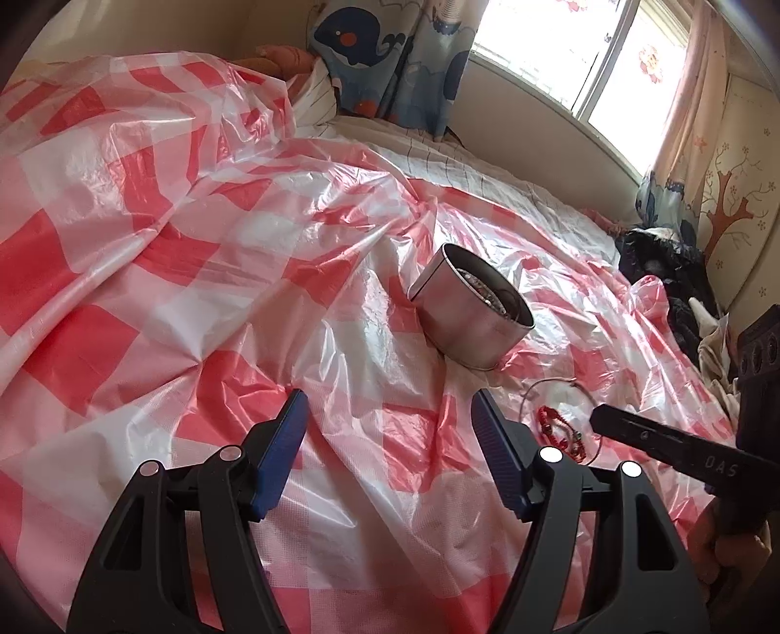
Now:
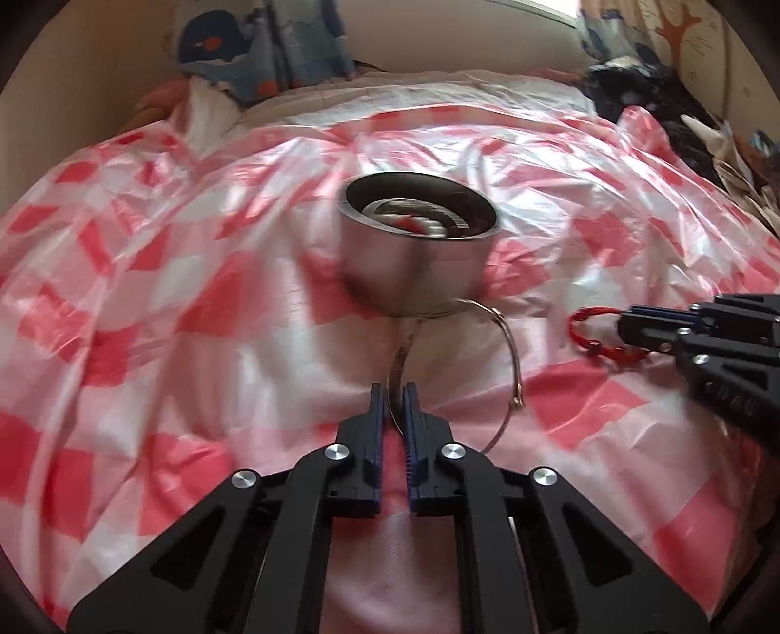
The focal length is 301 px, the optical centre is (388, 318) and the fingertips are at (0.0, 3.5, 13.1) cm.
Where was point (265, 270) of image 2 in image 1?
[361, 272]
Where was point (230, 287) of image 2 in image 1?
[340, 271]
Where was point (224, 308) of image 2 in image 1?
[330, 284]
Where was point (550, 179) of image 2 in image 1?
[564, 309]
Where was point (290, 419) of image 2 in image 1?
[364, 392]
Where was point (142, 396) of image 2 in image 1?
[214, 309]
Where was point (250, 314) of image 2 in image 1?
[340, 299]
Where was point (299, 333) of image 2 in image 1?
[380, 332]
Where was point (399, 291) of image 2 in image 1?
[452, 337]
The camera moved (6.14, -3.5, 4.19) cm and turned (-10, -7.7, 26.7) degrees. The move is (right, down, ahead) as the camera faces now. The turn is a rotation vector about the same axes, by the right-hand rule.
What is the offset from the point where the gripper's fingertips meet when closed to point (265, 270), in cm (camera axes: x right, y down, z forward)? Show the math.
Same point in image 1: (361, 272)
Lens distortion: too large to triangulate
Depth: about 17.1 cm
Right of the camera: about -7.5 cm
Down from the camera: about -2.9 cm
Offset = (right, down, depth) - fingertips = (-7.5, -2.9, 17.1) - (0.0, 3.5, 13.1) = (-7.5, -6.4, 4.0) cm
If I closed now, would that point be between the fingertips? no
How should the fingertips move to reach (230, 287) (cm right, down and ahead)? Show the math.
Same point in image 1: (340, 271)
Lens distortion: too large to triangulate
Depth: about 14.9 cm
Right of the camera: about -8.7 cm
Down from the camera: about -1.7 cm
Offset = (right, down, depth) - fingertips = (-8.7, -1.7, 14.9) - (0.0, 3.5, 13.1) = (-8.7, -5.2, 1.8) cm
If I closed now, would that point be between the fingertips? no
